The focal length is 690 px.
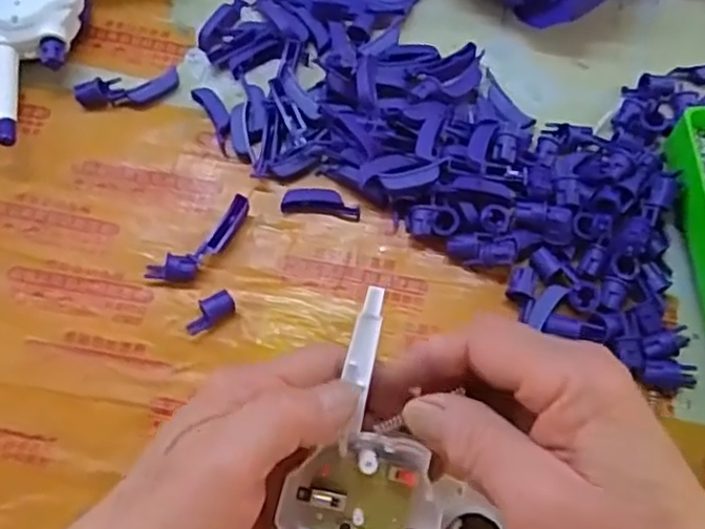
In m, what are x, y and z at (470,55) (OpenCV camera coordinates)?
(0.070, -0.123, 0.405)

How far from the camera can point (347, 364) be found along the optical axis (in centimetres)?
27.6

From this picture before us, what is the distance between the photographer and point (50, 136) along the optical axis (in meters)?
0.400

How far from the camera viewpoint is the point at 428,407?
261mm

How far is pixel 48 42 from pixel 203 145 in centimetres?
10.6

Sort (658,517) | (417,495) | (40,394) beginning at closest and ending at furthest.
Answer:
(658,517), (417,495), (40,394)

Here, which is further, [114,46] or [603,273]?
[114,46]

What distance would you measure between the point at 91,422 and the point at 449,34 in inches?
11.73

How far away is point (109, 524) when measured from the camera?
23.9 centimetres

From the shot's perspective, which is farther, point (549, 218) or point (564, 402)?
point (549, 218)

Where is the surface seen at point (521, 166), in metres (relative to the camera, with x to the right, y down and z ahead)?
(0.092, -0.053, 0.374)

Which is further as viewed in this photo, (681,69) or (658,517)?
(681,69)

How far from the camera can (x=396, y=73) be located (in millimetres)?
399

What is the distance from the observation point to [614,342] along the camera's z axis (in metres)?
0.349

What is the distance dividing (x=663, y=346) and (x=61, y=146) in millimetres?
345

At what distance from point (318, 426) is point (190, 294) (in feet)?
0.459

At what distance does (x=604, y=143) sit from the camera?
38.9 cm

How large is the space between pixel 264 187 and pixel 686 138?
22.6cm

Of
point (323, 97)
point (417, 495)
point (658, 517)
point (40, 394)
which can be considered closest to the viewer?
point (658, 517)

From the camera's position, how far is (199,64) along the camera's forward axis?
0.415 metres

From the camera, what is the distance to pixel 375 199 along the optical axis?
14.98 inches

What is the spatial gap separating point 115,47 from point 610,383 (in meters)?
0.343

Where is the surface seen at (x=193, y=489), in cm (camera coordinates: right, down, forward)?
(-5.3, 7.5, 23.3)
